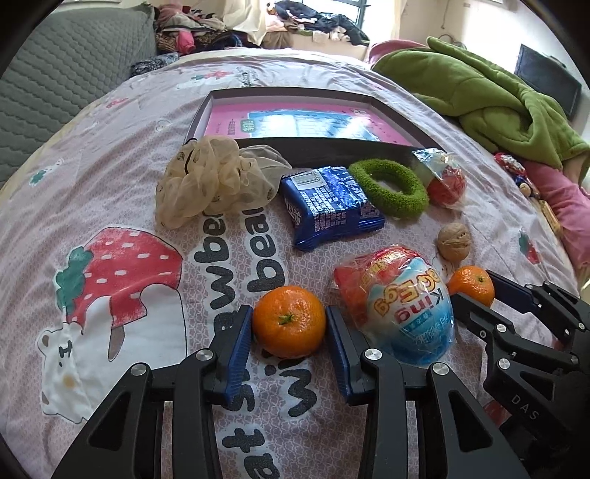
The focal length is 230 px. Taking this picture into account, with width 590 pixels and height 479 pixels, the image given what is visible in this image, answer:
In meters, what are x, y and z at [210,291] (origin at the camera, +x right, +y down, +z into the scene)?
(-0.047, 0.022, 0.125)

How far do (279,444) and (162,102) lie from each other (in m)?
0.514

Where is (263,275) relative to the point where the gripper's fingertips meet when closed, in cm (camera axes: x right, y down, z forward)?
(-1.7, -2.1, 0.3)

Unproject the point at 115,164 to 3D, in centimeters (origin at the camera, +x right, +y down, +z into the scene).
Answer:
(-20.6, -10.4, 19.3)

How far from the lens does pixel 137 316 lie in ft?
0.353

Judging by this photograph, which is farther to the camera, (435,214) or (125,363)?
(435,214)

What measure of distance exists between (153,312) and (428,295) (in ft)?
0.469

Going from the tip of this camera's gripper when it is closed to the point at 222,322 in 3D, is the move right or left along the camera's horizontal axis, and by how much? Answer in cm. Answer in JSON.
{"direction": "left", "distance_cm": 3.8}

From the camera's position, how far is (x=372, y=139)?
267mm

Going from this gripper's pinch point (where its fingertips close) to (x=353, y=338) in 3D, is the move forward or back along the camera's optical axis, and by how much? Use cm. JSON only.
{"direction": "back", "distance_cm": 4.2}

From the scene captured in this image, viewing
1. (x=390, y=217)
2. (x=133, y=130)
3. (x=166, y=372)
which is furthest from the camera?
(x=133, y=130)

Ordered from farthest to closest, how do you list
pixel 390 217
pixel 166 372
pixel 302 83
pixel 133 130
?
1. pixel 302 83
2. pixel 133 130
3. pixel 390 217
4. pixel 166 372

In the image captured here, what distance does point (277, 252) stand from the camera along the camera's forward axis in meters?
0.143

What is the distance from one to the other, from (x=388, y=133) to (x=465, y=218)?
0.592 ft

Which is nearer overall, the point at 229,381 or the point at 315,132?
the point at 229,381

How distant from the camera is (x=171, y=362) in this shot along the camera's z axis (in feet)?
0.326

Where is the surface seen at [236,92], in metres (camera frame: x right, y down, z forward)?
(-0.093, -0.269, 0.304)

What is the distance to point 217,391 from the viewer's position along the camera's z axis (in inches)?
2.43

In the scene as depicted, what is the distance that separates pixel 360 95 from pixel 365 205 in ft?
1.119

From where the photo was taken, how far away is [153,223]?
149 mm

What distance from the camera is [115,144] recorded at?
0.215 metres

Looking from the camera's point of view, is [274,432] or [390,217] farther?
[390,217]

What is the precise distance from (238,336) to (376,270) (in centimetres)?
6.9

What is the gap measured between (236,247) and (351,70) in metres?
0.862

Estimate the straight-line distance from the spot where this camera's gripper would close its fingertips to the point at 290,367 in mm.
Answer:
35

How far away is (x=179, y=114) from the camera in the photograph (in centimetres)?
27.7

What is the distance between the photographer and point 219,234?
147 millimetres
